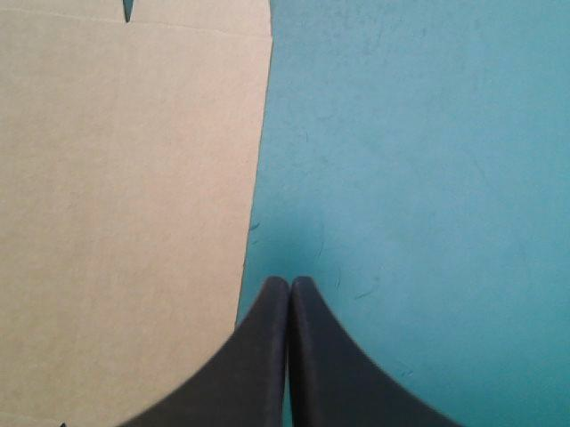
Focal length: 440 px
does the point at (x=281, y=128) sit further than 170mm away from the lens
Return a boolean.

true

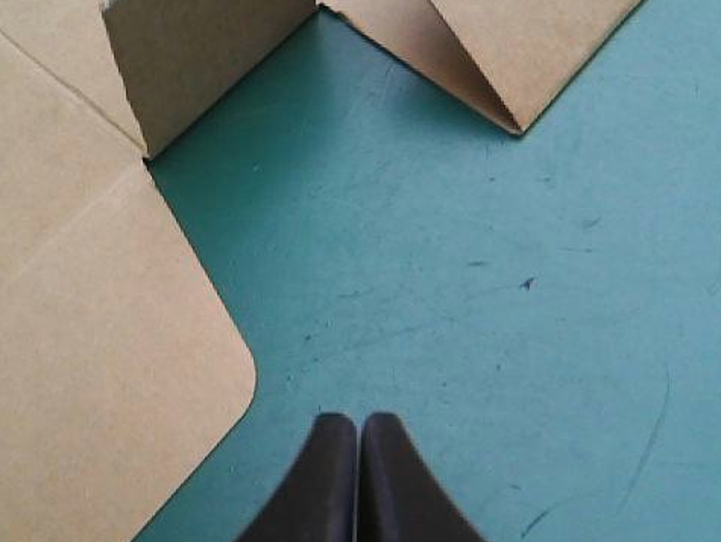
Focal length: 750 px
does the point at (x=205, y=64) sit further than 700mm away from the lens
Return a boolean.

false

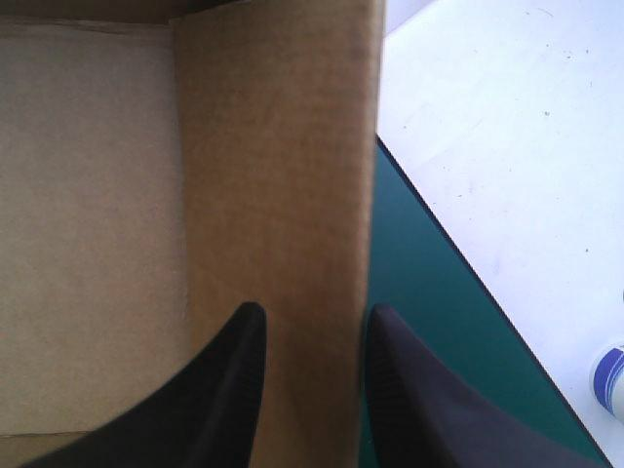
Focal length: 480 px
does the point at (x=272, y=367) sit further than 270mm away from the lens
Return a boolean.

false

